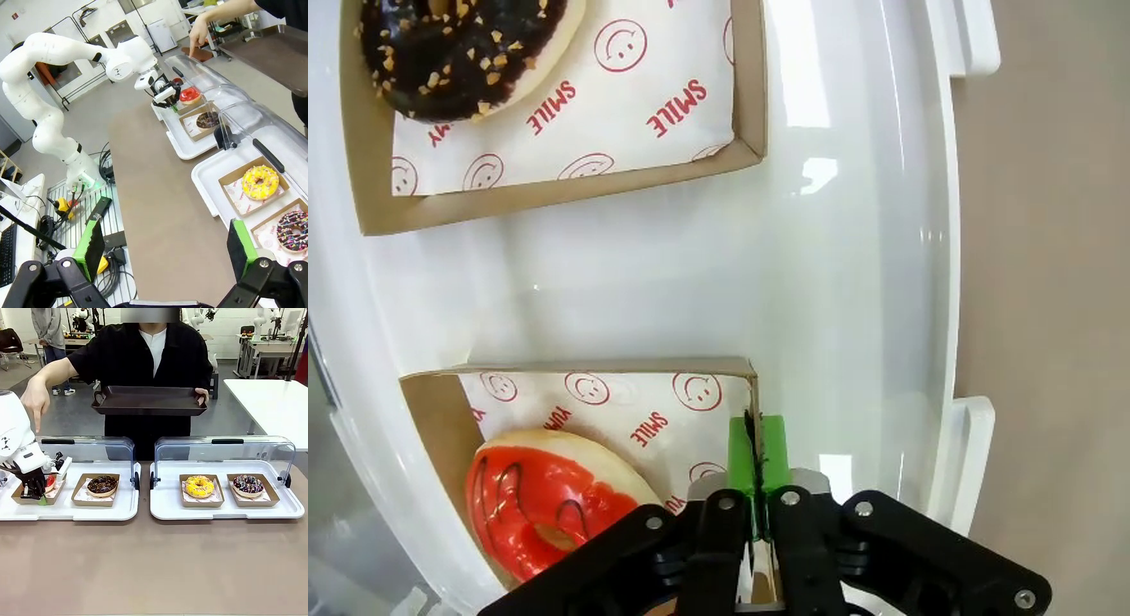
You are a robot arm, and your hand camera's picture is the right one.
How much distance separates the camera from the red-iced donut @ (546, 502), in inches? Tell me briefly.
Answer:
Maybe 6.1 inches.
From the camera, how far is the surface at (1002, 447), in inches? Tell me briefly.
Answer:
Close to 6.4 inches.
How far apart are the surface at (983, 416) and the red-iced donut @ (546, 502) in real space, point to point, in inches? Tell me briefly.
Answer:
Best guess: 6.1 inches.
